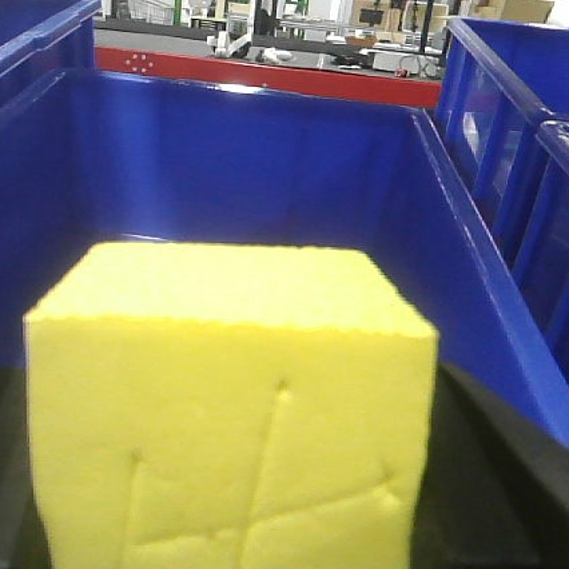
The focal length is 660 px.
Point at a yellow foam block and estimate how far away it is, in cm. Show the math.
Pixel: (230, 396)
Opposite edges: (30, 408), (429, 408)
Size in pixels = 429 - 30 = 399 px
Physical size: about 4.8 cm
Depth = focal length * physical size / size in pixels = 660 * 4.8 / 399 = 7.9 cm
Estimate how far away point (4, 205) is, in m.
0.520
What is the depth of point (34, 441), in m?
0.079
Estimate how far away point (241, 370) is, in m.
0.077
